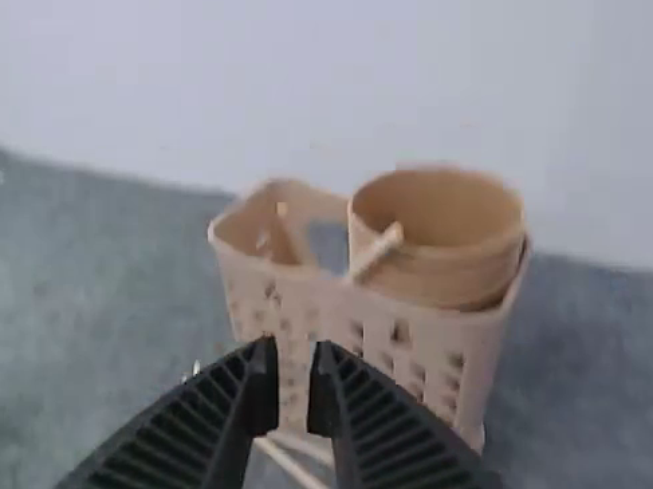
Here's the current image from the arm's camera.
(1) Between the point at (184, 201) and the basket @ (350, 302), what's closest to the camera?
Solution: The closer one is the basket @ (350, 302).
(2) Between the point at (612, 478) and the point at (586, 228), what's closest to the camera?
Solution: The closer one is the point at (612, 478).
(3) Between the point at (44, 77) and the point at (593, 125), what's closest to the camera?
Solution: The closer one is the point at (593, 125).
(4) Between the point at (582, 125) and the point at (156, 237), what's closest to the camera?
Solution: The closer one is the point at (582, 125).
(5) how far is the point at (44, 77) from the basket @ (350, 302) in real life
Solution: roughly 19.0 in
